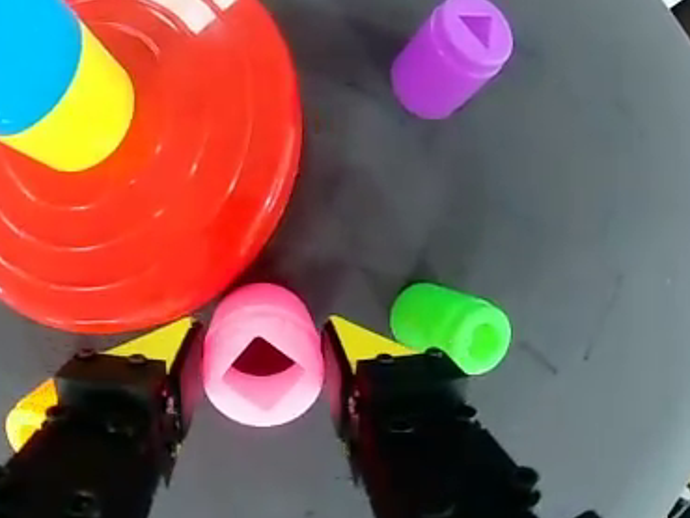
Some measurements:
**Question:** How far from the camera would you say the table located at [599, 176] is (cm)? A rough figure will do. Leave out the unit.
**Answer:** 19

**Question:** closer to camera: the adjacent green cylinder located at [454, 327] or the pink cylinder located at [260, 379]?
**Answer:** pink cylinder

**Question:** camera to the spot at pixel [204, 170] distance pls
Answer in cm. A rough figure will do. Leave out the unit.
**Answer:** 13

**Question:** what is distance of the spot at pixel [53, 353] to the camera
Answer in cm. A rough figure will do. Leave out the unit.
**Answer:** 14

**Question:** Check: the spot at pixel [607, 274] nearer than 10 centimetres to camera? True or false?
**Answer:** false

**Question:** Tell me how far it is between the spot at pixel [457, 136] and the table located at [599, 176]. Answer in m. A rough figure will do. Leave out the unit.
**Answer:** 0.10

